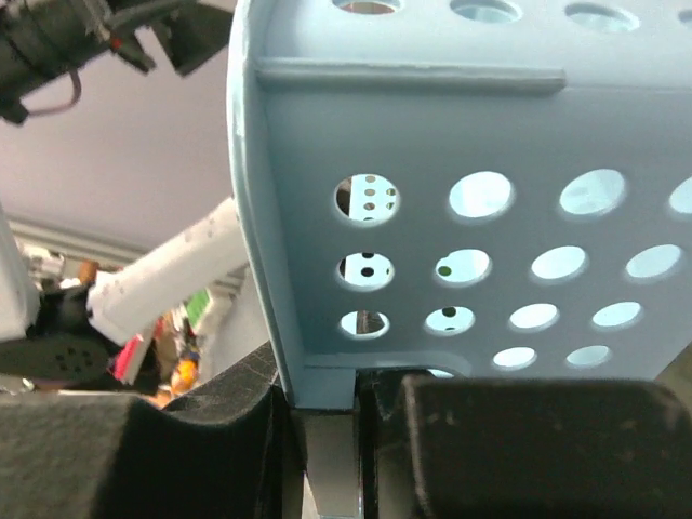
What's the depth of point (254, 374) in this frame in millimeters?

90

Depth reading at point (21, 188) in millimeters?

675

Could you check if point (615, 197) is closer to the camera than 35mm? Return a boolean.

false

Does point (333, 384) appear closer to the camera than point (165, 234) in this picture? Return a boolean.

true

